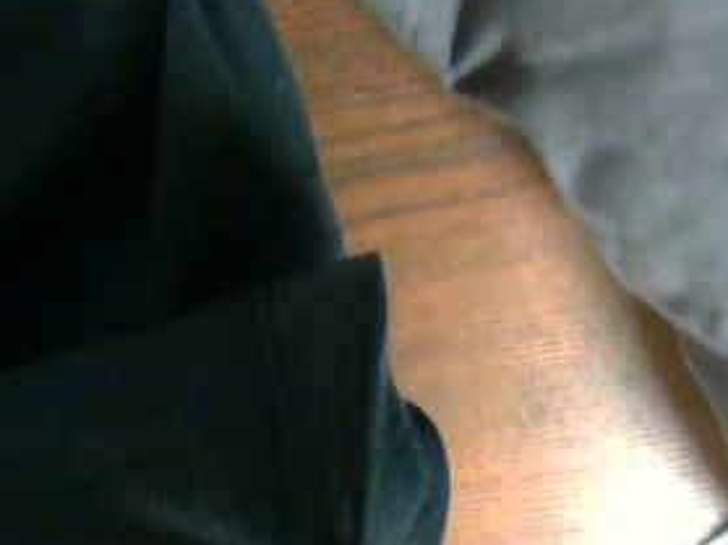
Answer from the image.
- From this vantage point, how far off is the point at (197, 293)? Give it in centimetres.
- 19.7 centimetres.
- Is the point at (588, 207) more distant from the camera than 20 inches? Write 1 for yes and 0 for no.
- 0
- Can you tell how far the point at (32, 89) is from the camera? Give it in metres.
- 0.191 metres.
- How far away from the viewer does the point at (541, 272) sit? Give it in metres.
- 0.201 metres.
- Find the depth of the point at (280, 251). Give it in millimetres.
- 193 millimetres.
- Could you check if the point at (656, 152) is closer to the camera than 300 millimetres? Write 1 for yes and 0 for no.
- 1
